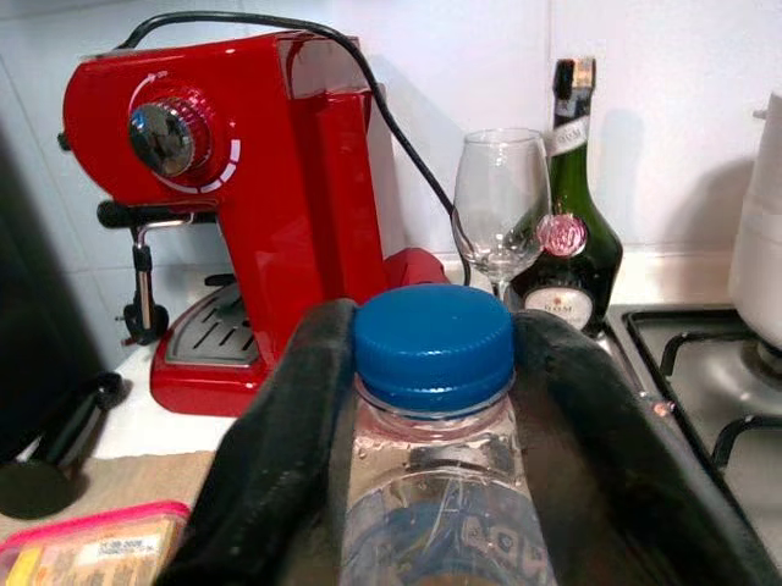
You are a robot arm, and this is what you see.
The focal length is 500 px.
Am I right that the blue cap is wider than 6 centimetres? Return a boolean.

false

